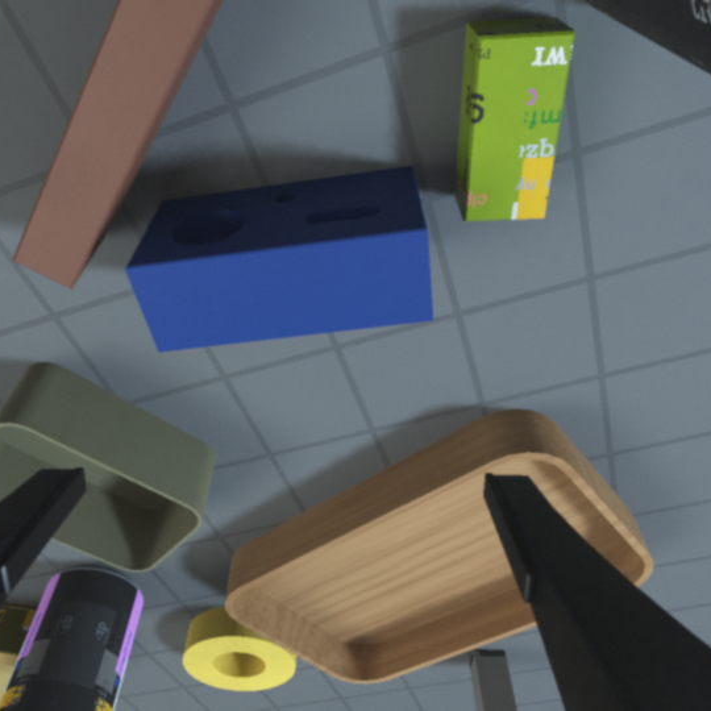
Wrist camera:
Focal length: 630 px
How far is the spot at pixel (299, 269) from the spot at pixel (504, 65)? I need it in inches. 3.0 in
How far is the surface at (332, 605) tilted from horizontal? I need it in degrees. 0 deg
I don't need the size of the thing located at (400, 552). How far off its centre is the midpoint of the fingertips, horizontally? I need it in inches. 8.3 in
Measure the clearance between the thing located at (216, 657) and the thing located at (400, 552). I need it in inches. 0.4 in
